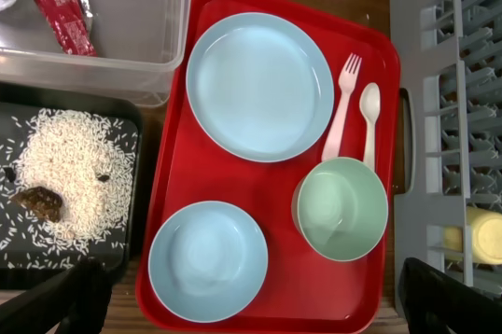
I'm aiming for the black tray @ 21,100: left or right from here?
left
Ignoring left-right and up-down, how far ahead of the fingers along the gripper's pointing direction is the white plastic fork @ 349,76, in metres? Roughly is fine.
0.36 m
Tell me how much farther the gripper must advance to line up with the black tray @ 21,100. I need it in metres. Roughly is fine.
0.23 m
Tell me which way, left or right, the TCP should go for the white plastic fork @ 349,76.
right
